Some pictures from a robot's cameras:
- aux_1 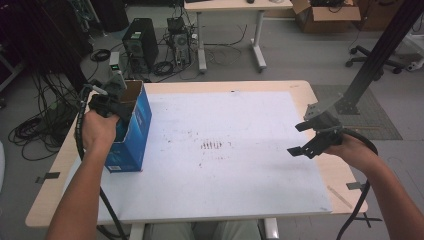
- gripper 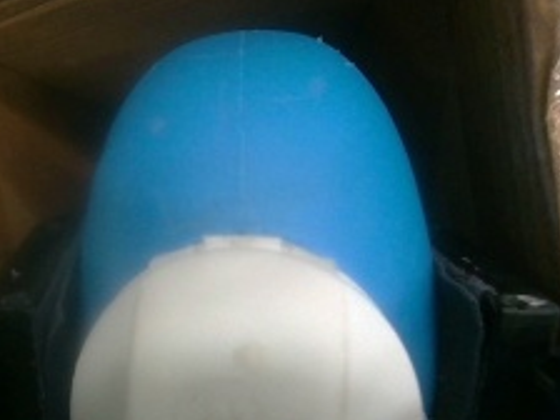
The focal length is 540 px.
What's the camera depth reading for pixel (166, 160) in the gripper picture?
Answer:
78 millimeters
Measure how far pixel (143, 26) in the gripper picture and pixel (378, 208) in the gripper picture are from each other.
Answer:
53 millimeters
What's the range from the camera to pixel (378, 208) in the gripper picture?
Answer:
82 millimeters
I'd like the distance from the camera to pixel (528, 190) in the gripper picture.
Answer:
87 millimeters
